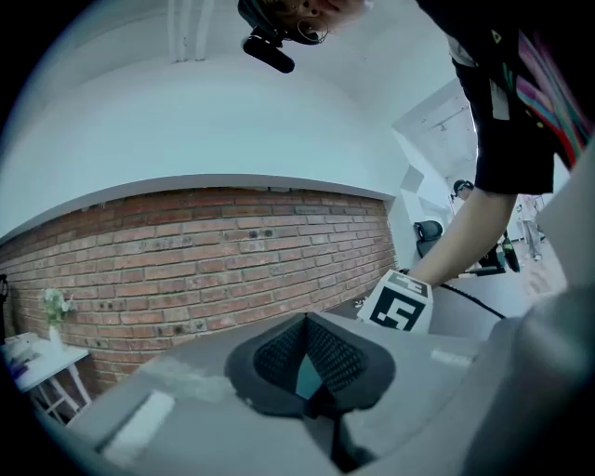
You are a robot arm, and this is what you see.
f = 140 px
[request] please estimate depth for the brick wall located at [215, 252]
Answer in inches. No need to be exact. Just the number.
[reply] 21
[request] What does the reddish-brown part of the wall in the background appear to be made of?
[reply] Brick
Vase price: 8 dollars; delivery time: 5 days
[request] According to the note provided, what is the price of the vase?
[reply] The price of the vase is 8 dollars.
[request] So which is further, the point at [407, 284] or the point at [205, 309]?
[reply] point at [205, 309]
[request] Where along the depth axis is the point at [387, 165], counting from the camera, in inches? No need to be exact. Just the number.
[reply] 43
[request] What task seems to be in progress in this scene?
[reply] Unclear; possibly handling a hand-held gripper device
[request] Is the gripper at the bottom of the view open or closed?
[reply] It appears to be open
